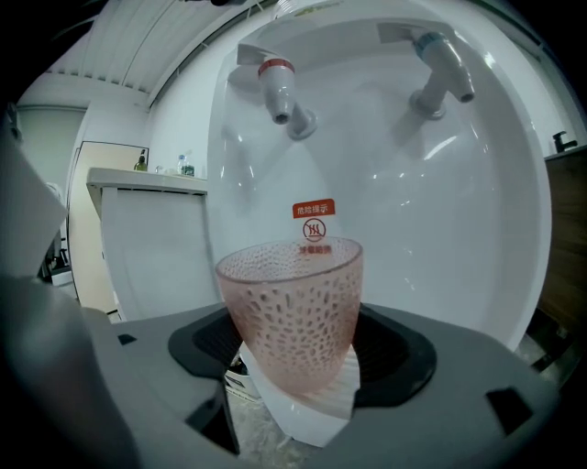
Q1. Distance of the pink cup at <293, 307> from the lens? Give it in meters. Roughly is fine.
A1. ~0.05 m

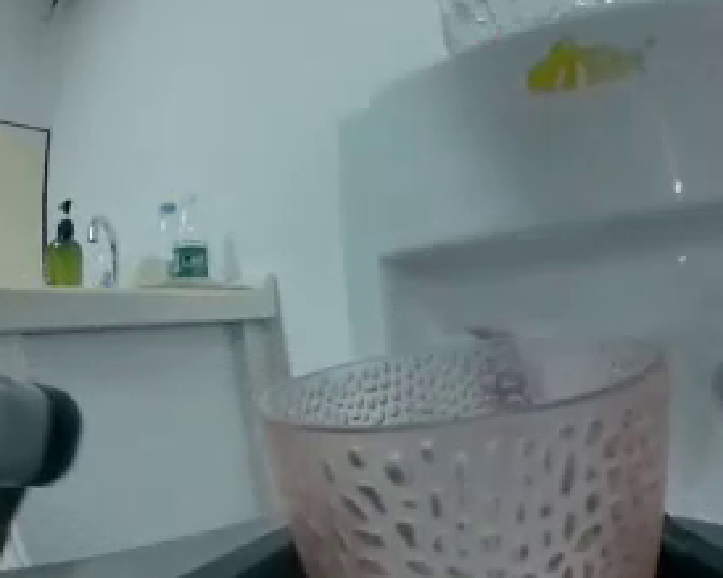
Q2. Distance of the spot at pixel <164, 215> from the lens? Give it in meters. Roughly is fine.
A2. ~0.91 m

